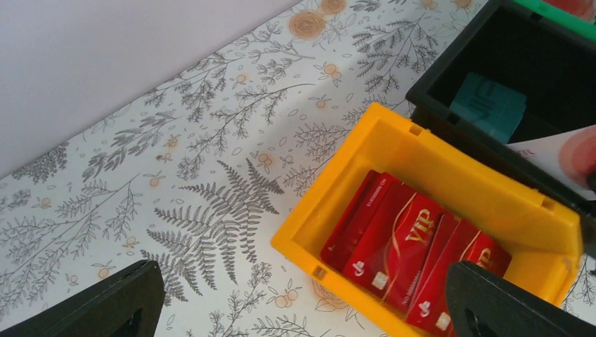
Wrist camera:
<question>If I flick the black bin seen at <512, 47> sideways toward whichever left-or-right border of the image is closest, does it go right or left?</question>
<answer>right</answer>
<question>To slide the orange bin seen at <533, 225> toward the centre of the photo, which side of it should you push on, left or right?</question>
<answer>right</answer>
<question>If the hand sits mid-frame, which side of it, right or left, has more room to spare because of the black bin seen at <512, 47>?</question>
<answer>left</answer>
